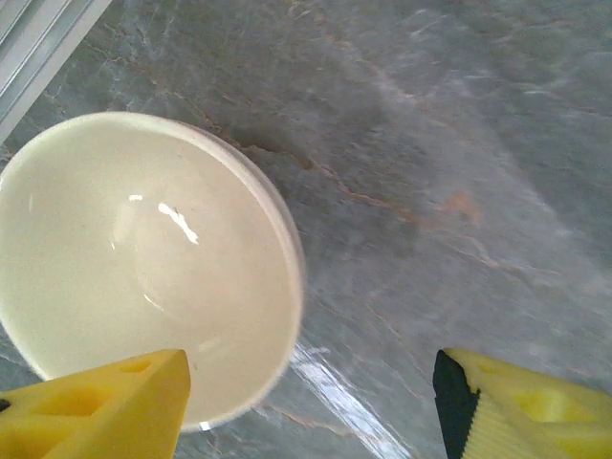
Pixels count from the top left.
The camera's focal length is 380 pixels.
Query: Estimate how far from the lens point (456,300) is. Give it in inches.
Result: 7.0 inches
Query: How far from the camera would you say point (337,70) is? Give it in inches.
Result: 6.3 inches
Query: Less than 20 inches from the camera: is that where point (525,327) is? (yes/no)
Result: yes
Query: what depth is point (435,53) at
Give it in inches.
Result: 6.1 inches
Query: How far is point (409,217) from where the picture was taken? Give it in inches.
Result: 6.7 inches
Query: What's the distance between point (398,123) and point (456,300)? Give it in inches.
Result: 3.4 inches
